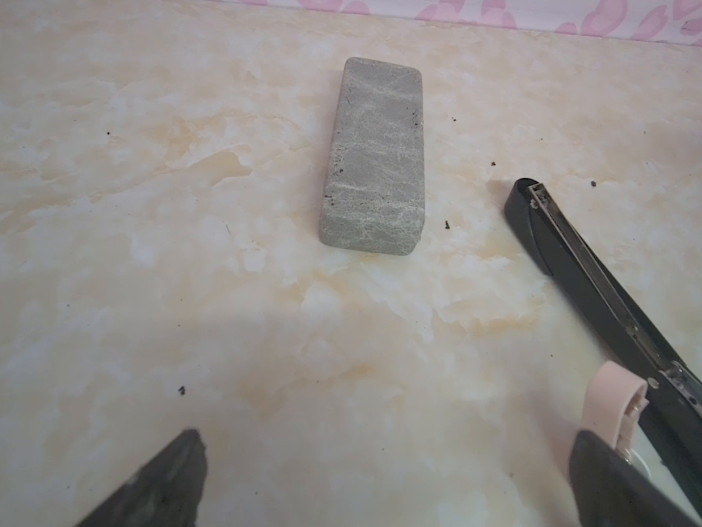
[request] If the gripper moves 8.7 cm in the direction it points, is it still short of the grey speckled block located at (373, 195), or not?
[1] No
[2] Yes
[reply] [2] Yes
